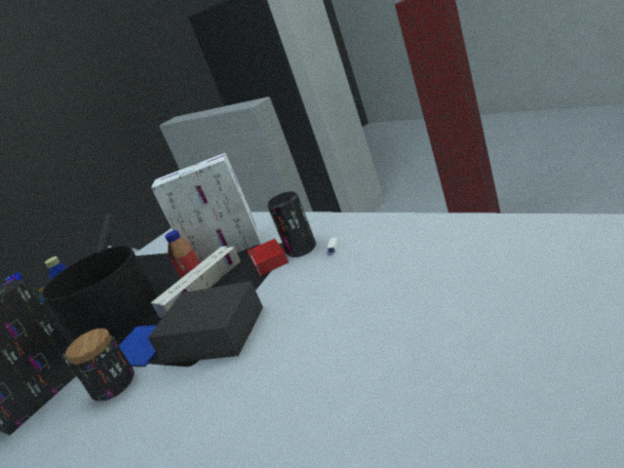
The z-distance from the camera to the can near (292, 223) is 1035 millimetres.
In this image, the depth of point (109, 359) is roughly 830 millimetres.
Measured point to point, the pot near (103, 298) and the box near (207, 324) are 294 millimetres apart.
